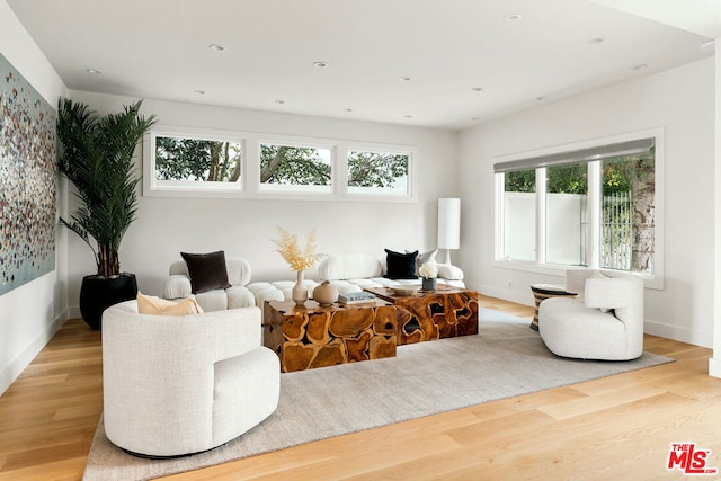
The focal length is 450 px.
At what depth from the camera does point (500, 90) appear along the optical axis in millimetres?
5273

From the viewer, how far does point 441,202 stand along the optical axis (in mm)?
7121

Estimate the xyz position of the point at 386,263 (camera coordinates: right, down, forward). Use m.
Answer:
(0.36, 0.30, 6.09)

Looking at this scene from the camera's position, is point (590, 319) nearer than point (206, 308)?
Yes

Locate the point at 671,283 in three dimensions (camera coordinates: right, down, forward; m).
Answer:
(3.13, 0.43, 4.56)

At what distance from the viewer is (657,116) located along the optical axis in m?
4.68

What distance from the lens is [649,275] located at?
15.9 feet

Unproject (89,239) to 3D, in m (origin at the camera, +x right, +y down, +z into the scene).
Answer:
(-3.23, -0.01, 5.41)

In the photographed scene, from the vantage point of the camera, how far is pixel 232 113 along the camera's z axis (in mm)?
6059

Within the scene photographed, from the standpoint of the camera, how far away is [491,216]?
691 cm

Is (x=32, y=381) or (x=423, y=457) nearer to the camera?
(x=423, y=457)

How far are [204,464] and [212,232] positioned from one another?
4.15 meters

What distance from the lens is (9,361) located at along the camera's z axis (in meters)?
3.30

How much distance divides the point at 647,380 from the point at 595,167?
2904 mm

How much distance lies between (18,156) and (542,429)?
13.5ft

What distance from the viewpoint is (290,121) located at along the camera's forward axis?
6.37m

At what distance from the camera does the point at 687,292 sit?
441 cm

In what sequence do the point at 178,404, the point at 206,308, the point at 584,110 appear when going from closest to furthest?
the point at 178,404 → the point at 206,308 → the point at 584,110

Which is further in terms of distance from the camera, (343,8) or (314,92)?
(314,92)

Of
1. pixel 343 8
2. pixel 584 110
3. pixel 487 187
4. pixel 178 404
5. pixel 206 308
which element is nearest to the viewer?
pixel 178 404

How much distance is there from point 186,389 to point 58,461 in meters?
0.72

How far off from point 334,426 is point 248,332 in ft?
2.39

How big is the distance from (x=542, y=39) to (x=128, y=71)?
13.0ft
